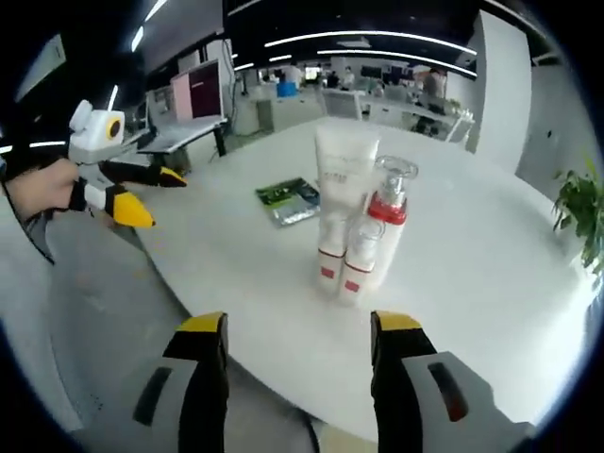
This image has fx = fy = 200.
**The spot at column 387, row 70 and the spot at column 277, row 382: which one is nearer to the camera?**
The spot at column 277, row 382

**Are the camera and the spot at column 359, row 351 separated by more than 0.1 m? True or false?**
True

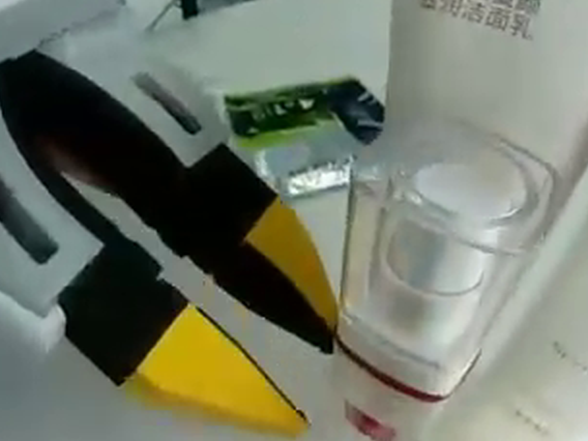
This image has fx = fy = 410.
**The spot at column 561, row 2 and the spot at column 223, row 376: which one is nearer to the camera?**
The spot at column 561, row 2

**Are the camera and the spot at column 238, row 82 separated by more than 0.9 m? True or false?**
False

